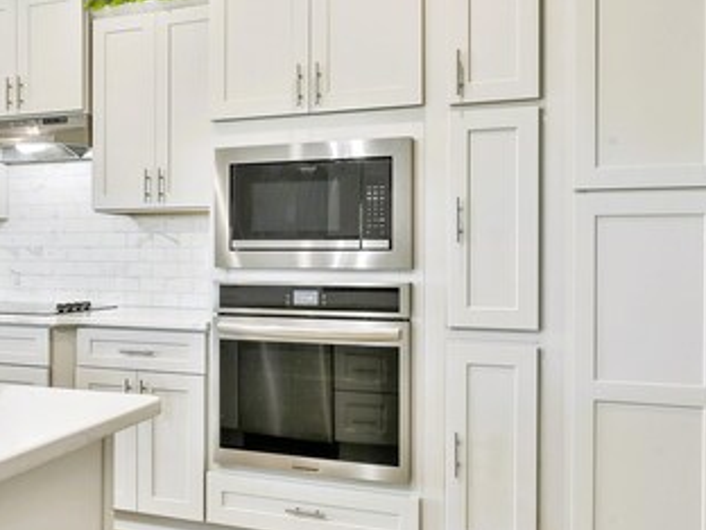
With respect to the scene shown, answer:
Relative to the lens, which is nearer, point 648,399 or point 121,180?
point 648,399

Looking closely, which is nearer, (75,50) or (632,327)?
(632,327)

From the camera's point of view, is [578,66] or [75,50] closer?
[578,66]

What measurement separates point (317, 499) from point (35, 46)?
2.42 meters

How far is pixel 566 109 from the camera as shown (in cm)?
250

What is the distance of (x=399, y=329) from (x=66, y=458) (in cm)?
166

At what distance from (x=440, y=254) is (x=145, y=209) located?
4.59ft

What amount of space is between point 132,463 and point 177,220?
3.87 ft

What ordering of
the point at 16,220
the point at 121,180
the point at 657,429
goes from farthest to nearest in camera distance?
the point at 16,220 > the point at 121,180 > the point at 657,429

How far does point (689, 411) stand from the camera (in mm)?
2368

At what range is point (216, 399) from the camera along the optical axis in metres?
2.83

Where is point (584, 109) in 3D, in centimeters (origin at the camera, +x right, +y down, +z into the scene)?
(75, -51, 246)

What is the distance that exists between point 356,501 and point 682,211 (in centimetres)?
148

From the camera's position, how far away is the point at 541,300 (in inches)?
99.2

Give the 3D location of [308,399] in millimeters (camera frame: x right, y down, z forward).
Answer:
(-175, 510, 2733)

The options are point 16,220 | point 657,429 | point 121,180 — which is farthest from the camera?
point 16,220

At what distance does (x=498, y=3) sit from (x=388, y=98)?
49cm

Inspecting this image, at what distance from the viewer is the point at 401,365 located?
8.59ft

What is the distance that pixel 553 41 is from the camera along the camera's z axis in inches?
98.9

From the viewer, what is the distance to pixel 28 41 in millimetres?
3298

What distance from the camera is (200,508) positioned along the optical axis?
2.82 m

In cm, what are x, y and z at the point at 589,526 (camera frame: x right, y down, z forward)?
(76, 85, 244)

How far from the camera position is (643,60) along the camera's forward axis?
2.41 m
